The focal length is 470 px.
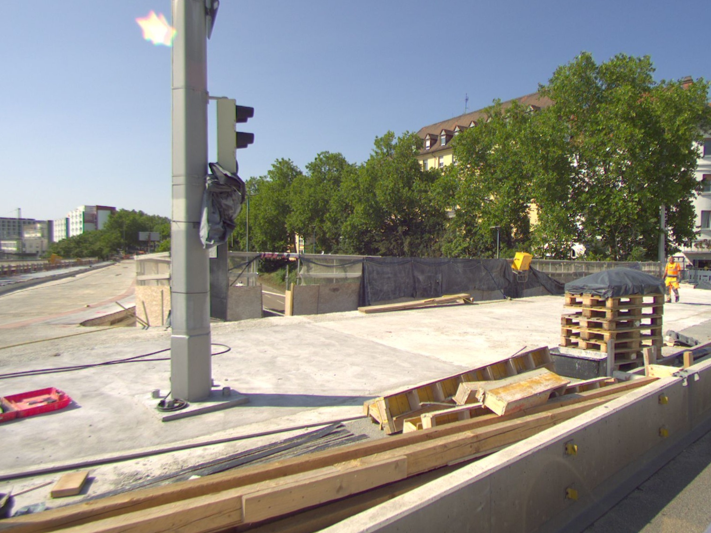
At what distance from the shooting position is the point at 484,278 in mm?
17013

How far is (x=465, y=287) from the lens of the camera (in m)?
16.4

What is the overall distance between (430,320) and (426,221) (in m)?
40.7

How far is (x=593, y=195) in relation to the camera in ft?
107

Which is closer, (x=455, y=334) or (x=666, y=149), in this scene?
(x=455, y=334)

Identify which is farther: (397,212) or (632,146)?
(397,212)

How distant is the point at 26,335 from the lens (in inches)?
378

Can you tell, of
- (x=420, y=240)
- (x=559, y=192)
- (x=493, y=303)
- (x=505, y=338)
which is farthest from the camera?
(x=420, y=240)

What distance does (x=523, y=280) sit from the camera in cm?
1850

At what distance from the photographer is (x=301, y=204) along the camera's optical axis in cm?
6984

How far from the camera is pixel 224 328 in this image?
353 inches

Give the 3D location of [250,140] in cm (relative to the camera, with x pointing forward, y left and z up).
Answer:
(518, 115, 133)

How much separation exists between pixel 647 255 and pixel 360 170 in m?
32.0

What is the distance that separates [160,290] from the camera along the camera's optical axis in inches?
449

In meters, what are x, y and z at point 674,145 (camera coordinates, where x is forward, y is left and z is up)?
(28.43, -20.29, 7.39)

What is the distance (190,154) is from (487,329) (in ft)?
23.6

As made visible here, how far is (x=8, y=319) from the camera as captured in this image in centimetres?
1283

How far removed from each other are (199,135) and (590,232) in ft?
106

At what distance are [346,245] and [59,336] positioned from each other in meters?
47.0

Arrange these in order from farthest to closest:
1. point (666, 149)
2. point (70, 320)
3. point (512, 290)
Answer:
point (666, 149) → point (512, 290) → point (70, 320)

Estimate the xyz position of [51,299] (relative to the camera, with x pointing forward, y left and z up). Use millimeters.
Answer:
(19264, 12083, -1270)

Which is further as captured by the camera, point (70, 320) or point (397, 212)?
point (397, 212)

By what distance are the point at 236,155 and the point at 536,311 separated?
10.5 meters
